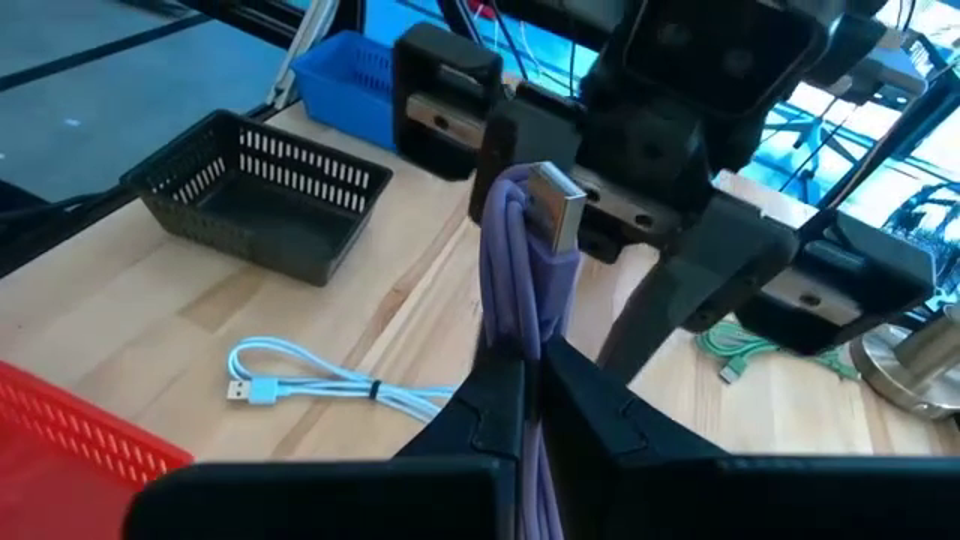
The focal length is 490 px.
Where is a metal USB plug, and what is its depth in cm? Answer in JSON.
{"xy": [558, 197], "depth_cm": 9.3}
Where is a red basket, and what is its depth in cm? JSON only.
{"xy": [81, 458], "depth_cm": 25.4}
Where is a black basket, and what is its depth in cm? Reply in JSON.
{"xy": [255, 192], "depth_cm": 41.1}
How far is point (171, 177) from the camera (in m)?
0.352
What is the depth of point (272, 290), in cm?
35.7
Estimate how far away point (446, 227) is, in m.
0.451
